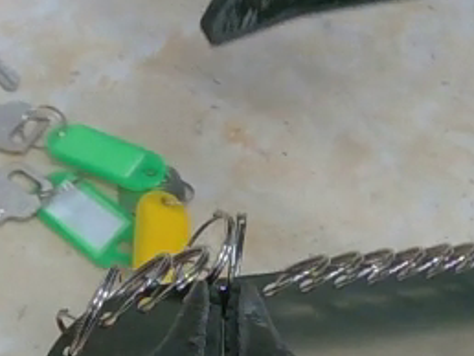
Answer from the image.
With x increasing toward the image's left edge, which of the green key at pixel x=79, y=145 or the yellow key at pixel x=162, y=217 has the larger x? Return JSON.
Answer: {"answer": "the green key"}
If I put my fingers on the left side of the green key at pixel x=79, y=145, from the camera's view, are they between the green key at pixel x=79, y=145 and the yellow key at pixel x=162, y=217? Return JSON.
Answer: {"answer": "no"}
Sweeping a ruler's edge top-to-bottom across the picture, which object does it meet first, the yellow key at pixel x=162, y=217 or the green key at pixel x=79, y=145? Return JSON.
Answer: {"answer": "the green key"}
